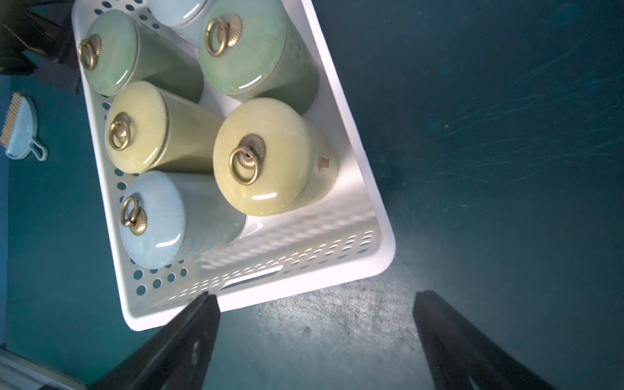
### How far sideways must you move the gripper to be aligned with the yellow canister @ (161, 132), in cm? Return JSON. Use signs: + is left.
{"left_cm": 12.6}

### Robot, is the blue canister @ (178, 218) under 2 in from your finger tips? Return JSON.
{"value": false}

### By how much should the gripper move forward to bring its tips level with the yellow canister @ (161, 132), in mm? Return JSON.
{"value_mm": 116}

